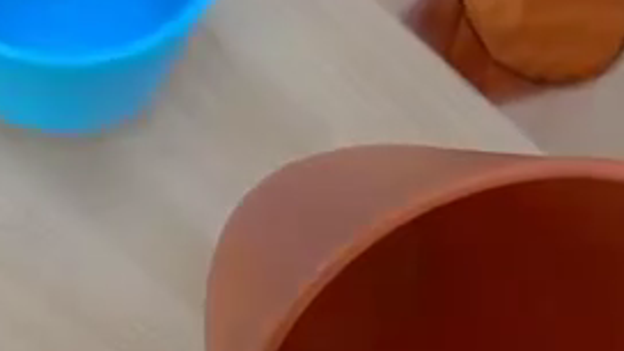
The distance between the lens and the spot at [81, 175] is 25 centimetres.
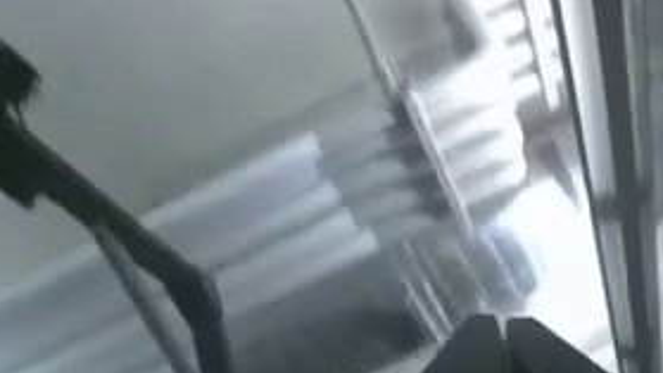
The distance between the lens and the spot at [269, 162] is 231 centimetres.
